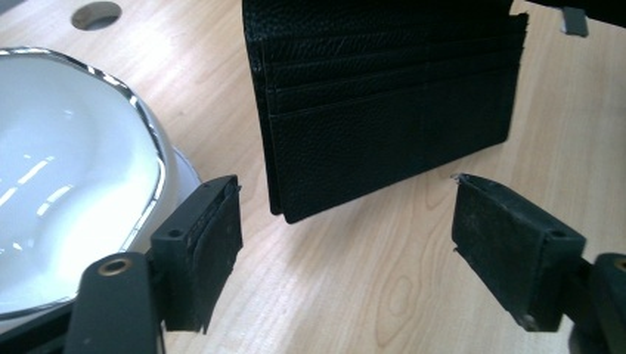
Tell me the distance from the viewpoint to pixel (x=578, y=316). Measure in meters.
roughly 0.067 meters
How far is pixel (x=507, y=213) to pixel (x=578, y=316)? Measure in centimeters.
roughly 2.5 centimeters
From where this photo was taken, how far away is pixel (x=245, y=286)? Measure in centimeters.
roughly 23.4 centimeters
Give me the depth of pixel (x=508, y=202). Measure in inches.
roughly 3.3 inches
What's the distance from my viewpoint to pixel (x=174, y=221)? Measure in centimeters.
roughly 7.2 centimeters
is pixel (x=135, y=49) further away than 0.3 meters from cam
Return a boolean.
true
